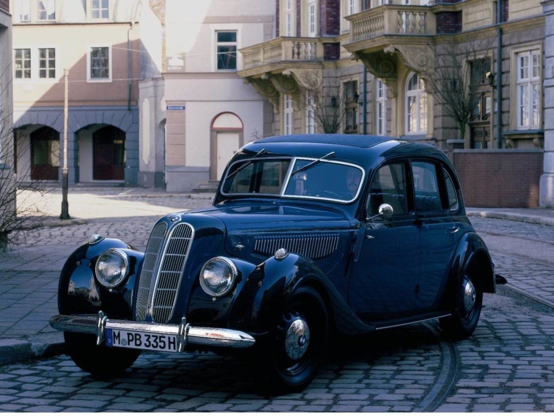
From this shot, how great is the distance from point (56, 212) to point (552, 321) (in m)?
20.0

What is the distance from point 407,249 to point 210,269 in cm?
218

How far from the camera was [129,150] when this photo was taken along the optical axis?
50185 mm

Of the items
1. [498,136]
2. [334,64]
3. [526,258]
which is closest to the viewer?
[526,258]

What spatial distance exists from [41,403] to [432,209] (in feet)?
12.6

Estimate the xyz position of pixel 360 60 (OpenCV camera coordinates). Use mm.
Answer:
(3036, -5382, 34220)

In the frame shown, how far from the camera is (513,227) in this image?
68.6 ft

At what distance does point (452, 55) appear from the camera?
2925 cm

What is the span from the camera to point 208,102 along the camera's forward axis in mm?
43905

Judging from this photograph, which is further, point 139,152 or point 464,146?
point 139,152

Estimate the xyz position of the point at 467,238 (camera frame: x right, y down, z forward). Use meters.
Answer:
(1.71, 0.27, 8.41)

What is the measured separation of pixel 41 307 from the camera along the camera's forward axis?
360 inches

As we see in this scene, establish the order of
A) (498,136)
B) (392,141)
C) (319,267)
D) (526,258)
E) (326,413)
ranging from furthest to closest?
(498,136), (526,258), (392,141), (319,267), (326,413)

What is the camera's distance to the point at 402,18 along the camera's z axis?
3005 centimetres

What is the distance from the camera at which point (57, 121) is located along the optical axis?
51.5 meters

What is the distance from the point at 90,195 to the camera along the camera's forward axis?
1594 inches

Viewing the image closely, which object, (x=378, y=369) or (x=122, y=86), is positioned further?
(x=122, y=86)

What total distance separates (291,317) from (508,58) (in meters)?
22.8

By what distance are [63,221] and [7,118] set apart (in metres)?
8.01

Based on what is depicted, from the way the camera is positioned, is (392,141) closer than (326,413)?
No

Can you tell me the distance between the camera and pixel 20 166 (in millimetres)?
51277

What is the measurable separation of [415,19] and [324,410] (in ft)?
84.8

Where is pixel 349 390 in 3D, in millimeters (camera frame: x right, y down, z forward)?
(485, 1224, 6289)
